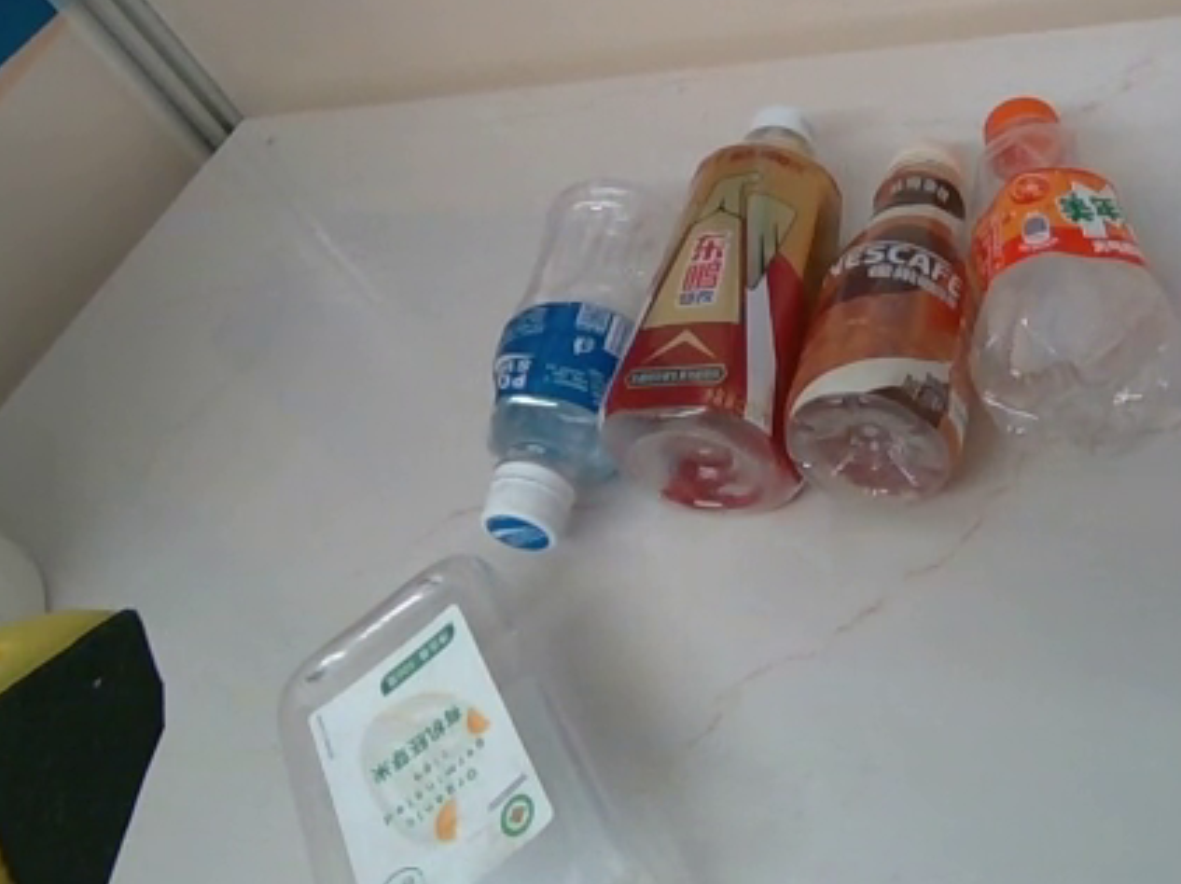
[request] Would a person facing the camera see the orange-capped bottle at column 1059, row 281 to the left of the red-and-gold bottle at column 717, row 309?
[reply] yes
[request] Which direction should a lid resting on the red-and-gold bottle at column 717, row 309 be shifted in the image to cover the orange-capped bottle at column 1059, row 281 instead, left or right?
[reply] right
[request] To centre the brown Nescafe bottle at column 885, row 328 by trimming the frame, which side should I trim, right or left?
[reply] left
